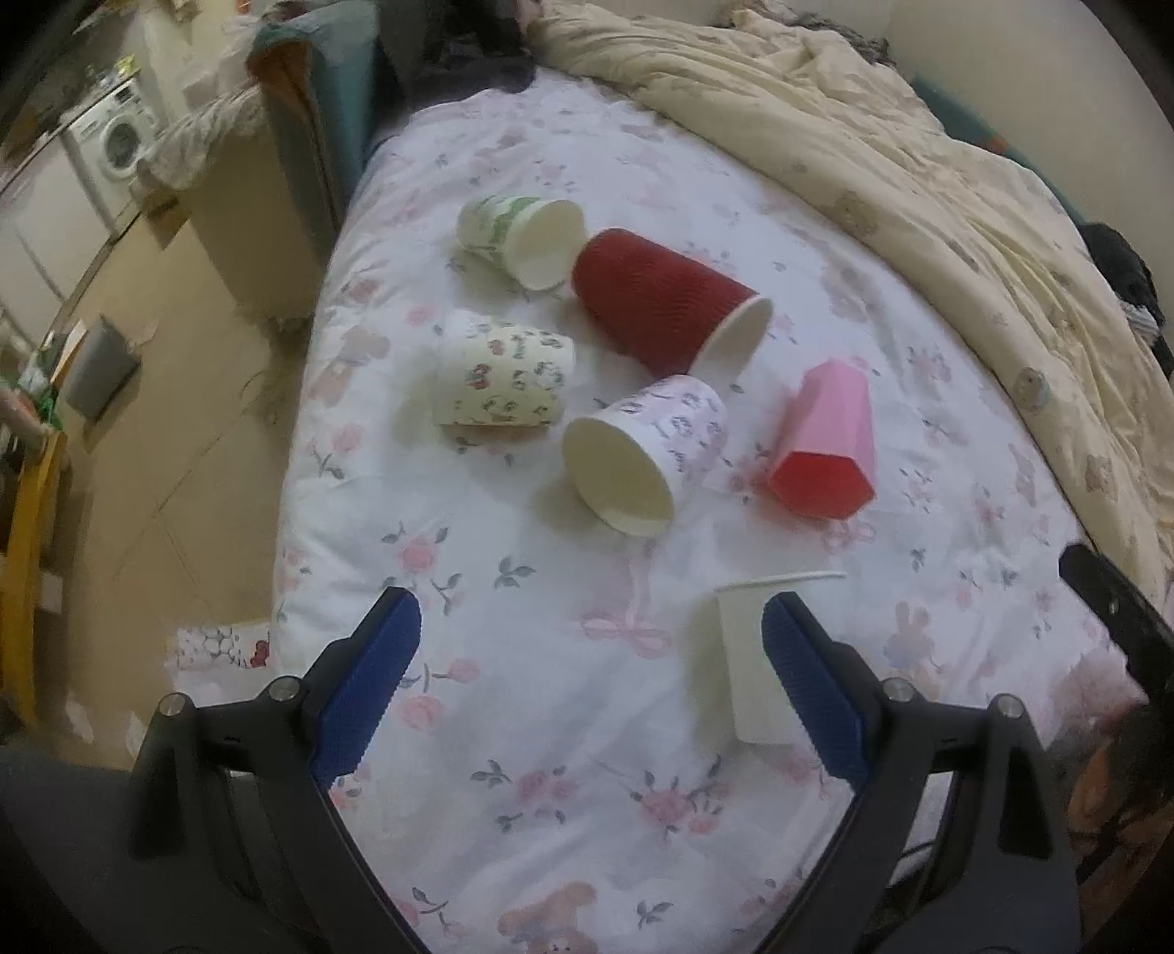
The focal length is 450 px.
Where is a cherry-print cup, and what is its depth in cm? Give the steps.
Location: (507, 379)
Endpoints: (436, 366), (569, 378)
Size in the image = sqrt((569 - 436)^2 + (378 - 366)^2) = 134 px
Physical size ≈ 6.9 cm
Depth = focal length * physical size / size in the image = 450 * 6.9 / 134 = 23.2 cm
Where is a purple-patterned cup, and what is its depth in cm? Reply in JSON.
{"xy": [646, 456], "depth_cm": 19.6}
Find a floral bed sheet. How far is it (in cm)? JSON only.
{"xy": [558, 830], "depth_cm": 17.3}
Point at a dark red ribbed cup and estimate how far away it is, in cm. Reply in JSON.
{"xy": [661, 301], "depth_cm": 24.9}
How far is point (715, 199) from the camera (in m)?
0.417
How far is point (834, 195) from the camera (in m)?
0.401
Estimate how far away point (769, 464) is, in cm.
28.2
